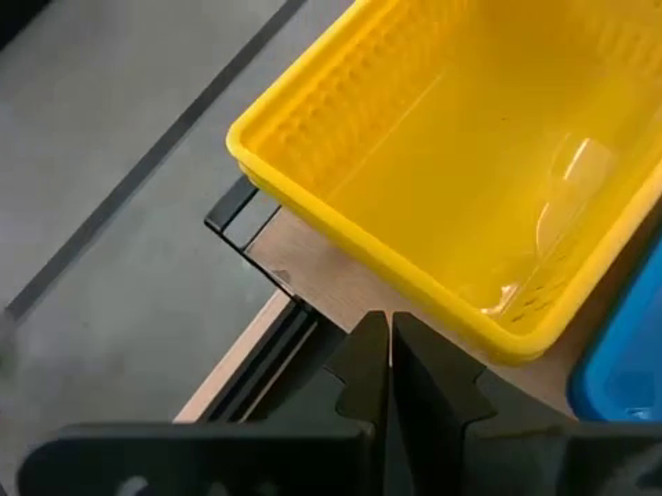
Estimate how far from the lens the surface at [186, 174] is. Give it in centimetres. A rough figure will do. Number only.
150
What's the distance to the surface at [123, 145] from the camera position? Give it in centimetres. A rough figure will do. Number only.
163
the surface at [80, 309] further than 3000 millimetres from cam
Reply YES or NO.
NO.
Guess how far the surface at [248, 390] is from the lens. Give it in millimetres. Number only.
337
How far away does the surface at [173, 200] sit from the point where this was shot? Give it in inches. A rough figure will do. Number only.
58
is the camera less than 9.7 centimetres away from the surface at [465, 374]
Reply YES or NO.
YES.
